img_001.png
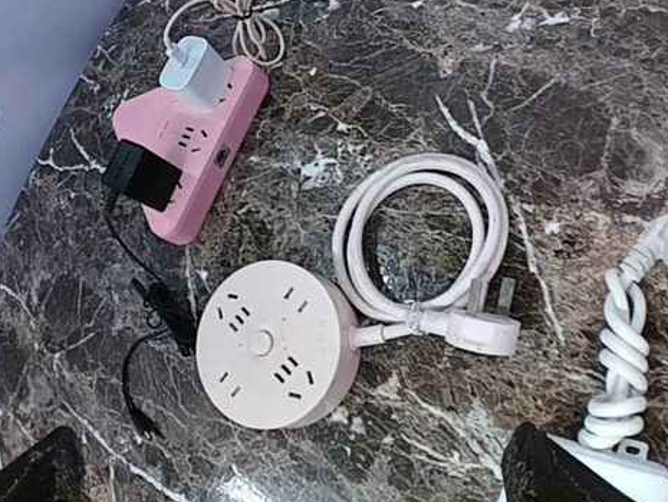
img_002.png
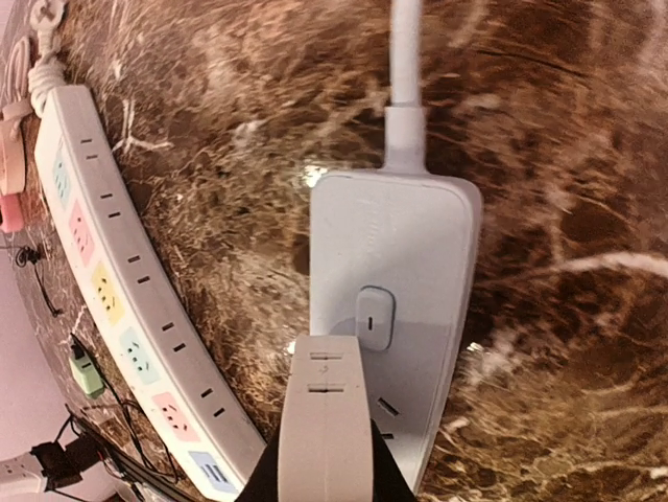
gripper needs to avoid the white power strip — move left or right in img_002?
Right
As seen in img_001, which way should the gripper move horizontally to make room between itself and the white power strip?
Left
